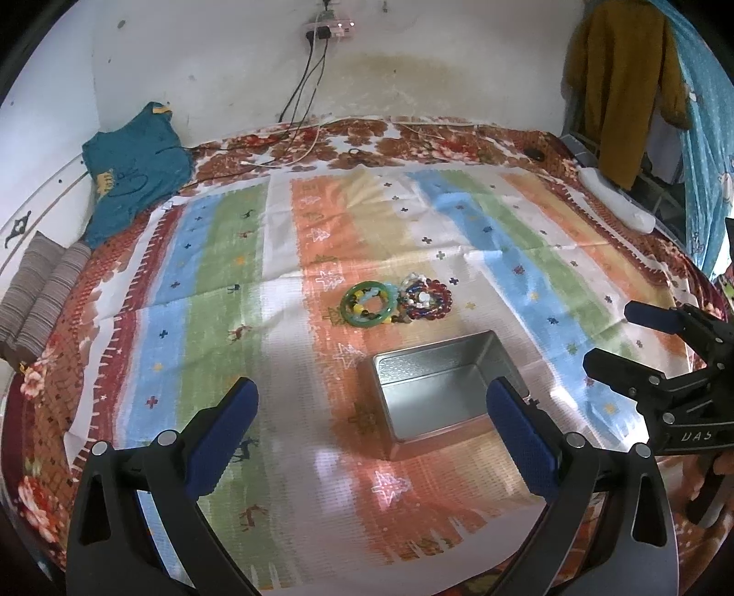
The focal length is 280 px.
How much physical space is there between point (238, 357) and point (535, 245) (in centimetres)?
59.8

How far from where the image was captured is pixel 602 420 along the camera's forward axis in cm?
26.9

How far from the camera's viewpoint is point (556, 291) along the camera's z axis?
1.456 feet

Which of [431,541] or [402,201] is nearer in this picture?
[431,541]

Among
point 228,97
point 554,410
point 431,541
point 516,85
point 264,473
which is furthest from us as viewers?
point 516,85

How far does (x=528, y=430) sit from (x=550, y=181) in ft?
3.605

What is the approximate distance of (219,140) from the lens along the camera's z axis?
82.5 cm

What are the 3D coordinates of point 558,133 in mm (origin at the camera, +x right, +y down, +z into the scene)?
(976, -888, 1037)

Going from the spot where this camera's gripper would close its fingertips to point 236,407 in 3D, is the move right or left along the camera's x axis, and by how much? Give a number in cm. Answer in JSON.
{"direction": "left", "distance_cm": 5.0}

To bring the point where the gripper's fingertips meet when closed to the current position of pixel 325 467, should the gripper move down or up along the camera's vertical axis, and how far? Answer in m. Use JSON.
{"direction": "down", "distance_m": 0.125}

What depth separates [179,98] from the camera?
66.3 centimetres

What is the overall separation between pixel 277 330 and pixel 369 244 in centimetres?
23.3

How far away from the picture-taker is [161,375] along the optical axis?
0.297m

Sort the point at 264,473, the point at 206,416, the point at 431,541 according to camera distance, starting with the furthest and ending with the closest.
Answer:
the point at 264,473 > the point at 431,541 > the point at 206,416

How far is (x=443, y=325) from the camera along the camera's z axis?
15.25 inches

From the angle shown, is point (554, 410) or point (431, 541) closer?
point (431, 541)

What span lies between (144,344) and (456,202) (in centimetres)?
68.1

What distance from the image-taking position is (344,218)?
0.556m

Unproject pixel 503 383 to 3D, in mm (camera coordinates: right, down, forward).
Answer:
(53, 32, 102)

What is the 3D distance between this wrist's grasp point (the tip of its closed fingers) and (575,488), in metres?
0.100

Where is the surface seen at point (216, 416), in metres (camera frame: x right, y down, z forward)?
(-0.053, 0.039, 0.079)

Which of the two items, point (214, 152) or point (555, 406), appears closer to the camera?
point (555, 406)

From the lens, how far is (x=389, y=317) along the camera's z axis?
0.387 metres

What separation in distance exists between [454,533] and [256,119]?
1.229 m

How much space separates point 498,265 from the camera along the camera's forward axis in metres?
0.478

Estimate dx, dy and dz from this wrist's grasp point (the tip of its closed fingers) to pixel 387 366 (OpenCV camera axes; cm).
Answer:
(1.6, 3.3, 15.8)

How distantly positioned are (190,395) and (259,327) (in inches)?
5.27
